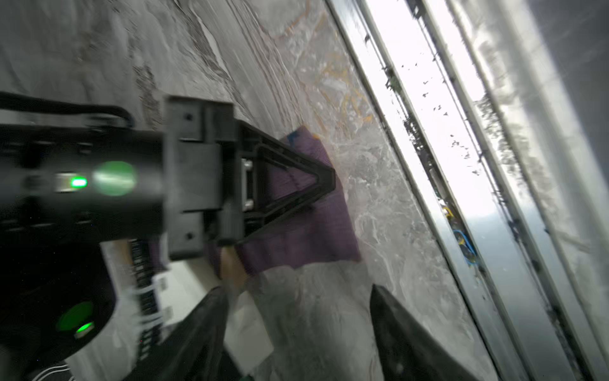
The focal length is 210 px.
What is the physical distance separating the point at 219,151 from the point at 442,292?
183mm

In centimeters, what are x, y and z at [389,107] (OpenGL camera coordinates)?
(6.0, 5.4, -14.8)

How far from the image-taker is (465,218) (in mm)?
150

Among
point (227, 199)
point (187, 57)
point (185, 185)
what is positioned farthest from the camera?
point (187, 57)

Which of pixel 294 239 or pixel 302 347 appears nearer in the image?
pixel 294 239

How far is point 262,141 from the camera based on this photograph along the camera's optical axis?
0.124 meters

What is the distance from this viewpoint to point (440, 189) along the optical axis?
15.1 cm

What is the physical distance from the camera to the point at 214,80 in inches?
7.30

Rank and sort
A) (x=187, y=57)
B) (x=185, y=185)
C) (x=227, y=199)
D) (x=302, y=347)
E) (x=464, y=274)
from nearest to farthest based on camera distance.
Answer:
1. (x=185, y=185)
2. (x=227, y=199)
3. (x=464, y=274)
4. (x=187, y=57)
5. (x=302, y=347)

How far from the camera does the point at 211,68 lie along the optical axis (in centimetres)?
18.3

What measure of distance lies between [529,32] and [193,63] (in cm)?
23.8

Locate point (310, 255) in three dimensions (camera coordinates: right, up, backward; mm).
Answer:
(5, -55, -197)

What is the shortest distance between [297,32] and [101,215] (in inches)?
6.36

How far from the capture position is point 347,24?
0.144 metres

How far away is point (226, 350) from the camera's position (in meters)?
0.118

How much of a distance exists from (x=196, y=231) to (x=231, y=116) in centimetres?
5.1

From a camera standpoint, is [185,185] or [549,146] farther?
[549,146]

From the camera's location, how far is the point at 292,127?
17.3 cm

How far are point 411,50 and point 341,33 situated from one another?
1.90 inches

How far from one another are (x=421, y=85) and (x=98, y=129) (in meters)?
0.184

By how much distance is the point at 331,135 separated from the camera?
0.166 meters

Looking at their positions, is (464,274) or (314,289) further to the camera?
(314,289)

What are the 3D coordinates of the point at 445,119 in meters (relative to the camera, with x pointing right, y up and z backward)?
(0.092, 0.044, -0.139)
